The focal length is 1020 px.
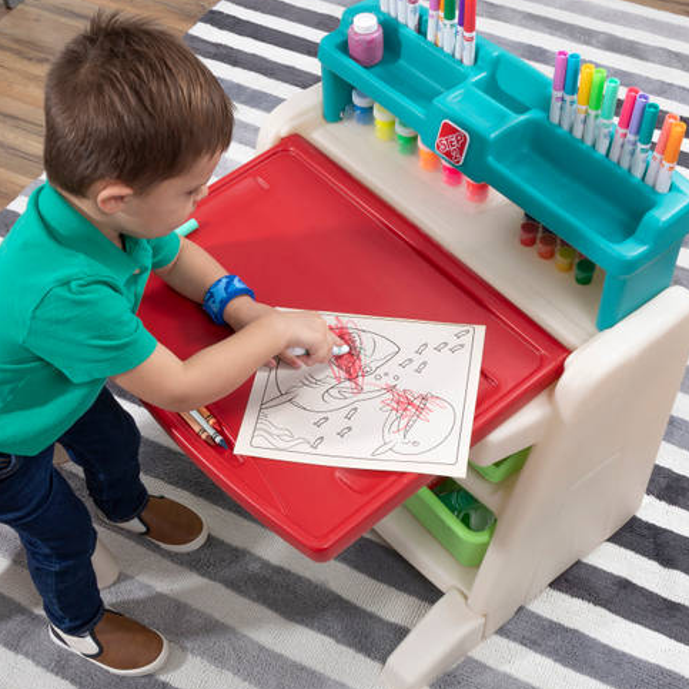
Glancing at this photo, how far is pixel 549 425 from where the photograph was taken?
106 centimetres

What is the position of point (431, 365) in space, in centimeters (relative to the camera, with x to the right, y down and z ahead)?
(9, 2, 104)

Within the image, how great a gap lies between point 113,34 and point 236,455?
40 cm

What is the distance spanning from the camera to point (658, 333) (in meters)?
1.05

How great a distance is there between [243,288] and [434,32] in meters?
0.37

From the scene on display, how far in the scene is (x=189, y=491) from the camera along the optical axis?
63.3 inches

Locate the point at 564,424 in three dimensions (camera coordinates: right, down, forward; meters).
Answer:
(0.22, 0.08, 1.05)

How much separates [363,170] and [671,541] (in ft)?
2.52

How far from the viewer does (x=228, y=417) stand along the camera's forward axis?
3.34 feet

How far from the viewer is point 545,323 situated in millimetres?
1070

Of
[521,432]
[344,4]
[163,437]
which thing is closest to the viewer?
[521,432]

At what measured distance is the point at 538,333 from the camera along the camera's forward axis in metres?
1.07

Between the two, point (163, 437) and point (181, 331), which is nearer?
point (181, 331)

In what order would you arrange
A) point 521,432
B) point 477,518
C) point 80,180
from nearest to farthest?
1. point 80,180
2. point 521,432
3. point 477,518

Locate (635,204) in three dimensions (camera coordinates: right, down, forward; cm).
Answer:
(29, -14, 103)

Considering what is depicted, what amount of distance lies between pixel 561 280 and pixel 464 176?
6.7 inches

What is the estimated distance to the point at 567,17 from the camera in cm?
232

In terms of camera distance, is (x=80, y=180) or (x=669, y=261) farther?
(x=669, y=261)

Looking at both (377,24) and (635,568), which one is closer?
(377,24)

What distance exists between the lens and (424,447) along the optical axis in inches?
38.5

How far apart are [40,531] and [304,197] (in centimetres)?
50

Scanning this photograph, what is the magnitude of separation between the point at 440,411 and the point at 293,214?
32 cm

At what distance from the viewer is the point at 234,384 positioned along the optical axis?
0.99 meters
